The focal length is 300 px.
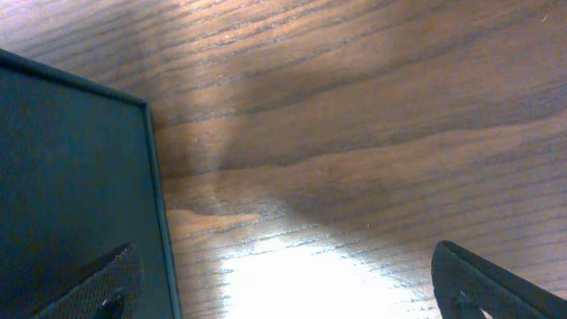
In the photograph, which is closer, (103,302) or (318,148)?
(103,302)

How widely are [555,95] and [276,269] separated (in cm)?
13.1

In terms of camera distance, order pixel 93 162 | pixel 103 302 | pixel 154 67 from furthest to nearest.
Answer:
1. pixel 154 67
2. pixel 93 162
3. pixel 103 302

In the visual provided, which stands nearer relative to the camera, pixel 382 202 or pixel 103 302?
pixel 103 302

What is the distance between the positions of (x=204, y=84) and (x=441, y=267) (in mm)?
122

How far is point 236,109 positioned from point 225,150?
2.0 centimetres

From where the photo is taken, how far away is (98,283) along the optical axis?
0.248 feet

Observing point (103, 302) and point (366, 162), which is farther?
point (366, 162)

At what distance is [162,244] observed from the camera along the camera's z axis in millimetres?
138

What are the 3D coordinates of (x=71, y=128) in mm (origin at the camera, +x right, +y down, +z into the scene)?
(-73, -11, 102)

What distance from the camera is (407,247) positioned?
0.403 feet

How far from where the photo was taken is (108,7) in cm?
15.7

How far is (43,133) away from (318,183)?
0.326 ft

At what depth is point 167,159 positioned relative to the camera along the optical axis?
0.483ft

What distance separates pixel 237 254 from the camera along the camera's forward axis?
0.139 m

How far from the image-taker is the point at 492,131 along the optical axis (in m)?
0.117

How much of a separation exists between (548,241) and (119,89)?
0.659ft

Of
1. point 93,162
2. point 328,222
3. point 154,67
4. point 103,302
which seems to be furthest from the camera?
point 154,67

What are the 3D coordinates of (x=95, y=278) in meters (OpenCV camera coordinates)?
(-0.047, 0.030, 0.074)

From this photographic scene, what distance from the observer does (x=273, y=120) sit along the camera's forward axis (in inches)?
5.36

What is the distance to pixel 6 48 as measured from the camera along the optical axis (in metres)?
0.171

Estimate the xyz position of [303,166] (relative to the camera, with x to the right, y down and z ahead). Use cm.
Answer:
(0.9, 0.3, 13.3)
